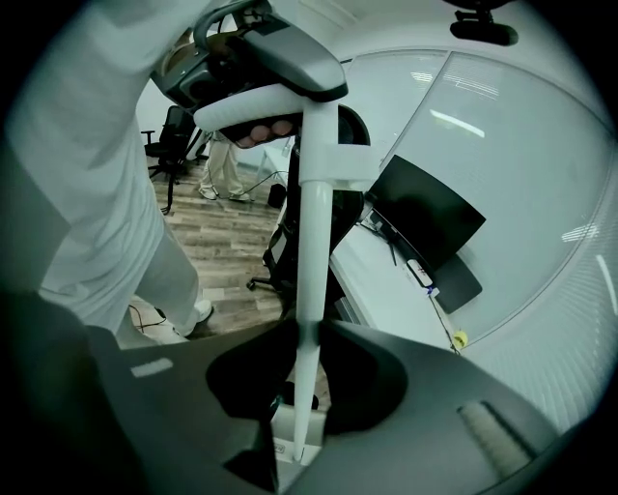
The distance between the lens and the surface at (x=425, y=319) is forty-eight centimetres.
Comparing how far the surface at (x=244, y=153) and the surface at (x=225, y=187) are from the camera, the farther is the surface at (x=244, y=153).
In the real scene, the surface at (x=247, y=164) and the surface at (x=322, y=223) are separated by three hundred sixteen centimetres, point to point.
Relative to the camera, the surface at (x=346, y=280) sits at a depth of forty-six centimetres.
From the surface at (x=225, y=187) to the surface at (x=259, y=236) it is one hundred two centimetres.
